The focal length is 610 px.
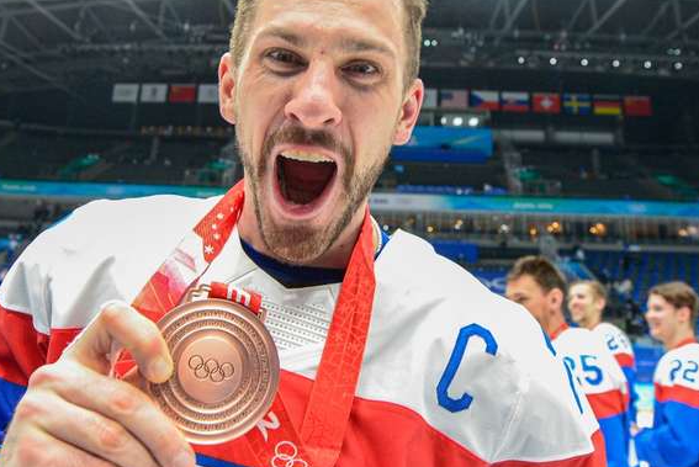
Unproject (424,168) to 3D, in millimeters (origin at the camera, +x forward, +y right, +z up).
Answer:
(26150, 3184, 2783)

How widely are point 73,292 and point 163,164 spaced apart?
26063mm

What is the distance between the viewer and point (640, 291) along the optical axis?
827 inches

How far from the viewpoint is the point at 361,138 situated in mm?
1102

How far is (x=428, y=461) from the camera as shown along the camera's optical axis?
991mm

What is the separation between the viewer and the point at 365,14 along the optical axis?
3.66 ft

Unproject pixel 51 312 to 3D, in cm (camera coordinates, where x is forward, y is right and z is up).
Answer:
(103, -51, -14)

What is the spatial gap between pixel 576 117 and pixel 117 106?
69.5 ft

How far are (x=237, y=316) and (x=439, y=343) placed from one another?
419 millimetres

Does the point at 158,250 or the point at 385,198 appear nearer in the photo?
the point at 158,250

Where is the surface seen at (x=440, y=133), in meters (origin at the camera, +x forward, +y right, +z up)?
(26.51, 3.91, 4.31)

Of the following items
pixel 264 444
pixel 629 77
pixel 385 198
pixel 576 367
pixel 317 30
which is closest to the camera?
pixel 264 444

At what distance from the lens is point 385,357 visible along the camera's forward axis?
3.46 feet

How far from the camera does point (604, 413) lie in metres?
3.41

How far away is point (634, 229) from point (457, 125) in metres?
8.34

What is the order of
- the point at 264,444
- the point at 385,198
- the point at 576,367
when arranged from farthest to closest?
the point at 385,198 → the point at 576,367 → the point at 264,444

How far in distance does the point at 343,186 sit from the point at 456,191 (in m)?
23.5

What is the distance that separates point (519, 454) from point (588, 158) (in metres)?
28.2

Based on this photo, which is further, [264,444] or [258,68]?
[258,68]

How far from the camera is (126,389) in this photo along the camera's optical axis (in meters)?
0.60

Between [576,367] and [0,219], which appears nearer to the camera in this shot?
[576,367]

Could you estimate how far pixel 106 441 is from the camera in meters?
0.59

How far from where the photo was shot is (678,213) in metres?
22.9
